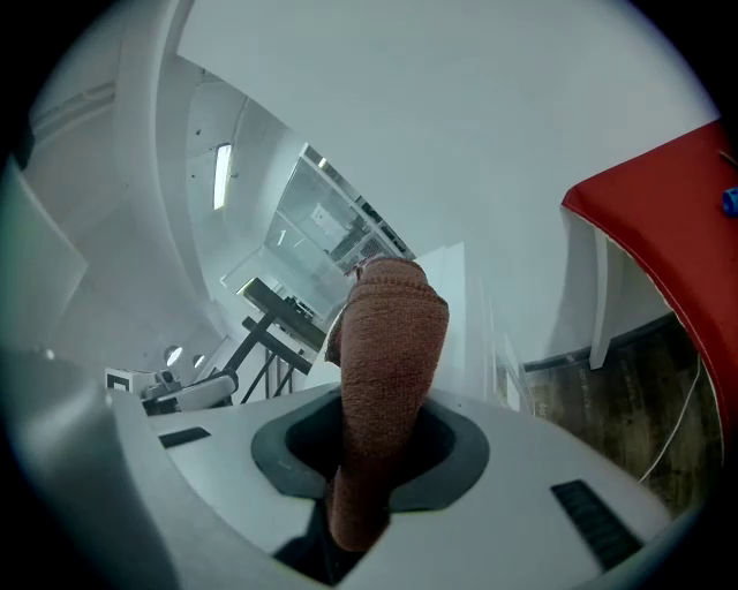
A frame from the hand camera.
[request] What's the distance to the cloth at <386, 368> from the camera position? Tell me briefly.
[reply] About 0.05 m from the camera.
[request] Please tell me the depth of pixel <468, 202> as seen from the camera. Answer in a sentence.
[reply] It's 0.32 m away.
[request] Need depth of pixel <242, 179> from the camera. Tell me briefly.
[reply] Depth: 2.20 m.
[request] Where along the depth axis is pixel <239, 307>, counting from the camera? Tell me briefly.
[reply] About 3.03 m.
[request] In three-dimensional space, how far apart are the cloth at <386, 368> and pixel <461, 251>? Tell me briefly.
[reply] Somewhere around 0.23 m.
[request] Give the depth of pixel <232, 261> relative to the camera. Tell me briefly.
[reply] Roughly 3.12 m from the viewpoint.
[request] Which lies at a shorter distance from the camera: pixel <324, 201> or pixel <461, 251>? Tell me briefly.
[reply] Pixel <461, 251>, it seems.
